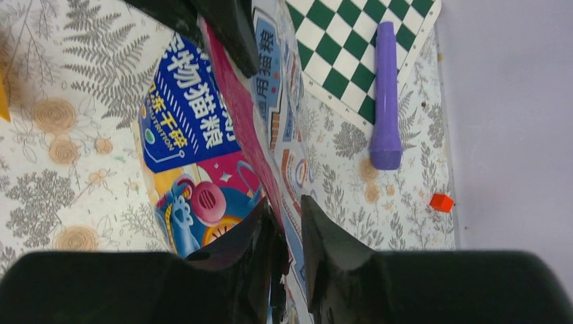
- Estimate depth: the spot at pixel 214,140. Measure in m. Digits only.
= 0.194
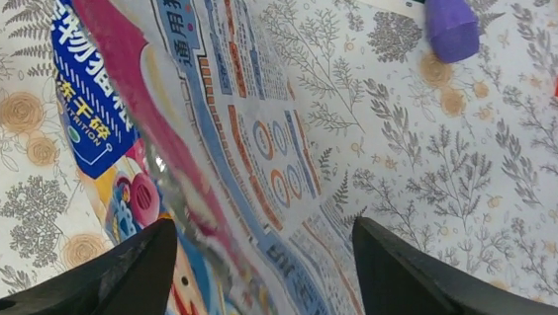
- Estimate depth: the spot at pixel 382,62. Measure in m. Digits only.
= 0.467
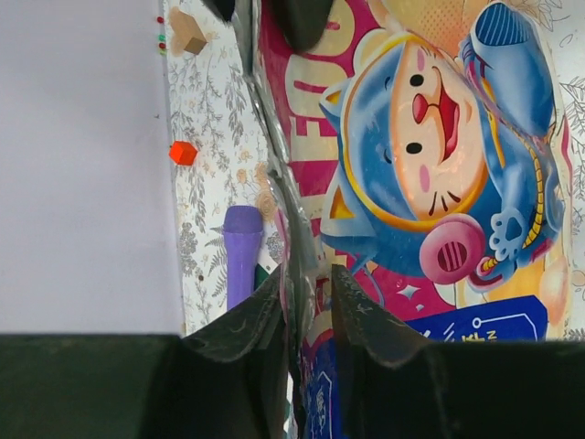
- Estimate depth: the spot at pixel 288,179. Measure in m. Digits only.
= 0.111
